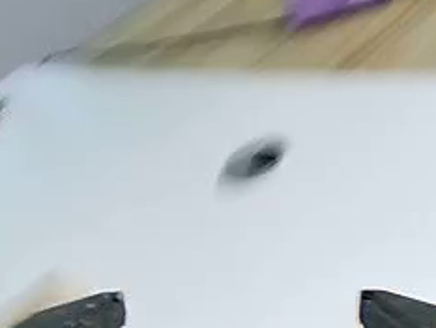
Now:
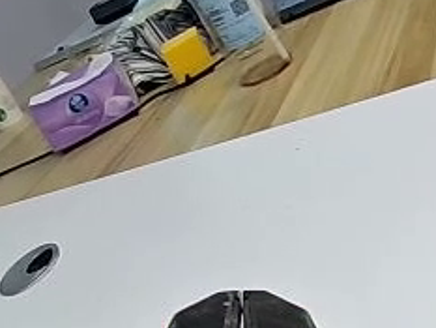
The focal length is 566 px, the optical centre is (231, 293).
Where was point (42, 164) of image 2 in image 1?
[273, 32]
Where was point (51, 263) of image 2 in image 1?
[277, 160]
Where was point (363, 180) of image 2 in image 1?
out of view
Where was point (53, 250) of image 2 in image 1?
[280, 145]
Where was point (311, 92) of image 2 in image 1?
out of view
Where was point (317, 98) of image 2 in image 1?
out of view
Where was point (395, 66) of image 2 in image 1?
out of view
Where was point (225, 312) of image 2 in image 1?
on the gripper
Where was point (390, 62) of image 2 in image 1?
out of view
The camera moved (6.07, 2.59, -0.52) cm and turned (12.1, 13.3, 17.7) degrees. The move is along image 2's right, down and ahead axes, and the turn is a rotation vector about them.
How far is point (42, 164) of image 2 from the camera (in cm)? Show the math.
Same point in image 1: (273, 32)
Lens distortion: small
Without the rotation = (273, 32) rotated by (-12.1, -13.3, -17.7) degrees = (84, 180)
Parallax in x = 84 − 42 = 42 px
Pixels from centre = 84 − 231 = -147 px
Depth = (focal length × move right − pixels from centre × move ahead) / parallax = (566 × 6.07 − (-147) × (-0.52)) / 42 = (3435.62 − 76.44) / 42 = 3359.18 / 42 = 80.0 cm
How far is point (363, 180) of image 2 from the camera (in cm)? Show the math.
Same point in image 1: out of view, so can't triangulate
Estimated depth ≈ 35.9 cm
